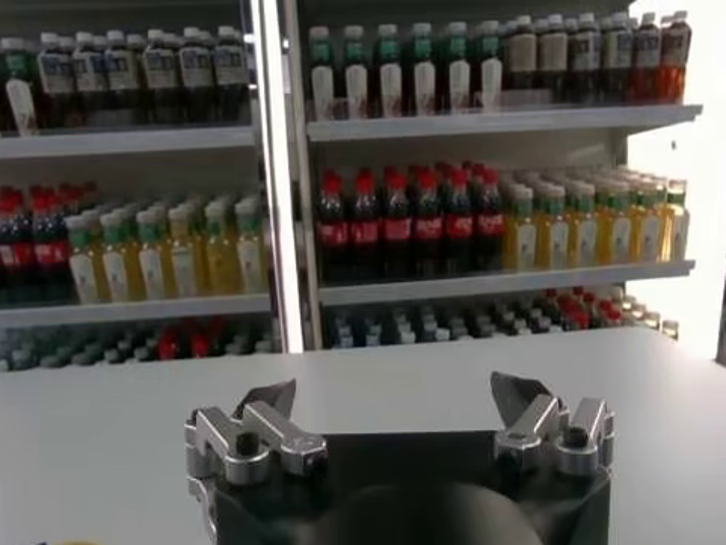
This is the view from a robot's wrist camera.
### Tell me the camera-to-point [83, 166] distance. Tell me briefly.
In this image, the depth of point [83, 166] is roughly 1.384 metres.

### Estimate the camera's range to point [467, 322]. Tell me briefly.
Looking through the camera, point [467, 322] is about 1.306 metres away.

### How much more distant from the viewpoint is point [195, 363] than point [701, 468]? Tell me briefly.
The front-to-back separation from point [701, 468] back to point [195, 363] is 0.242 metres.

